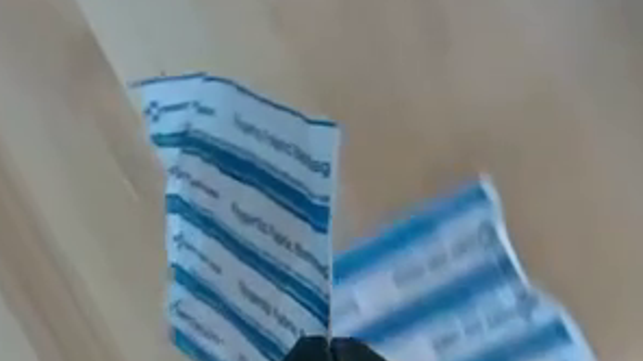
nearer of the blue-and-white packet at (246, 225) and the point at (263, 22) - The blue-and-white packet at (246, 225).
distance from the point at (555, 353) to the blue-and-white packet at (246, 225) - 2.9 inches.
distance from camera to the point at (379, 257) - 6.7 inches.
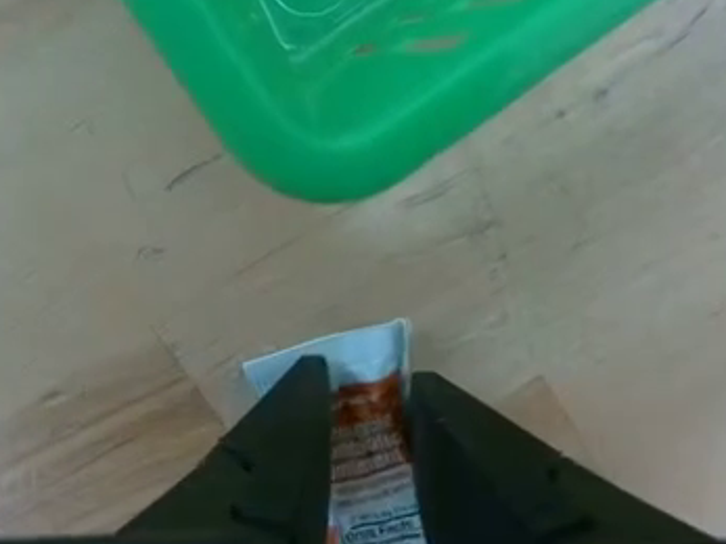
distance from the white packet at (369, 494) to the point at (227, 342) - 1.3 inches.
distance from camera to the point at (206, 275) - 4.2 inches.
